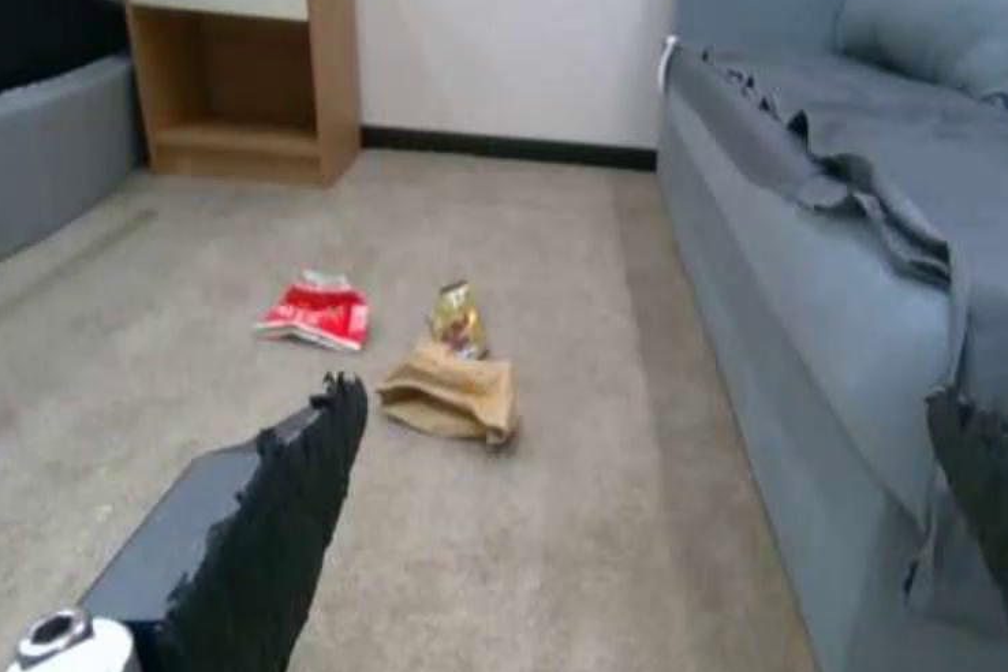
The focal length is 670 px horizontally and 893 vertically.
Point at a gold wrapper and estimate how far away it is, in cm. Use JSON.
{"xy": [455, 317], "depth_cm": 105.7}
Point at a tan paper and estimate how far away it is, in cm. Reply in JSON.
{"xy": [445, 395], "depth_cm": 83.3}
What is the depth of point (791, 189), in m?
0.660
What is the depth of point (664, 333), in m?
1.120
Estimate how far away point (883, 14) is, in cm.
131.2
